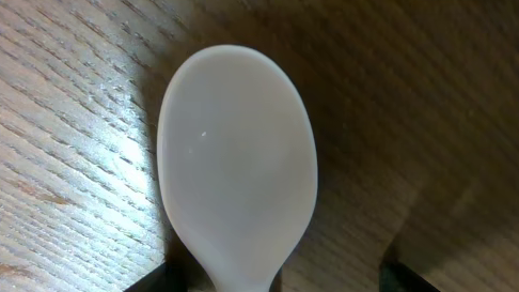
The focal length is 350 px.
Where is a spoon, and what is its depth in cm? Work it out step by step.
Location: (237, 155)
Edge pixels: (162, 197), (315, 197)
Size in pixels = 315 − 162 = 153 px
Physical size ≈ 3.3 cm
Distance = focal length × physical size / size in pixels = 350 × 3.3 / 153 = 7.5 cm
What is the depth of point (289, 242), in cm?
7.9
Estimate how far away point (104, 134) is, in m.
0.076
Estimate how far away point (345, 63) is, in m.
0.070
